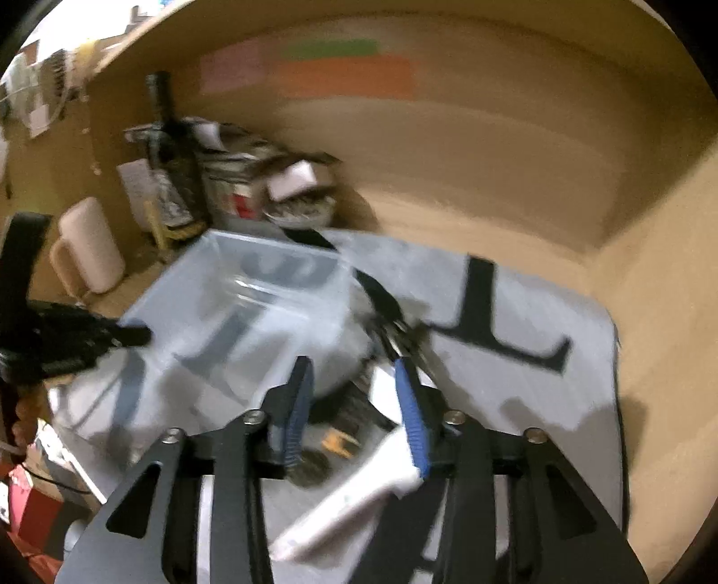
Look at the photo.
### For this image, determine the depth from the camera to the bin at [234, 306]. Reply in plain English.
Its depth is about 0.294 meters.

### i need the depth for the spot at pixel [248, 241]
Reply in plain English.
It's roughly 0.254 meters from the lens.

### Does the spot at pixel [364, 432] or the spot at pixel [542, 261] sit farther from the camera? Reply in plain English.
I'd go with the spot at pixel [542, 261].

